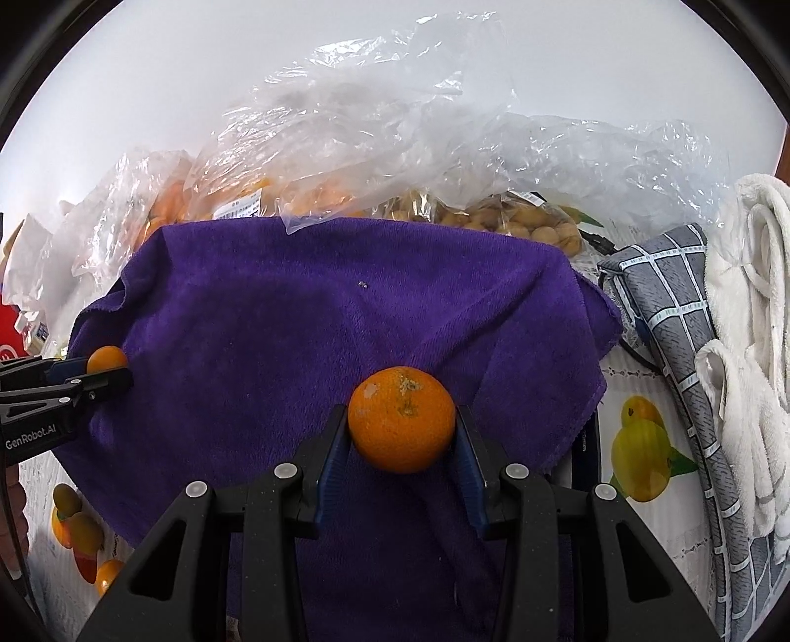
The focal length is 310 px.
the grey checked cloth vs the larger orange @ [401, 413] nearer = larger orange
width across the larger orange @ [401, 413] (centimeters) = 3.8
camera-to-purple towel distance (centimeters) = 16.8
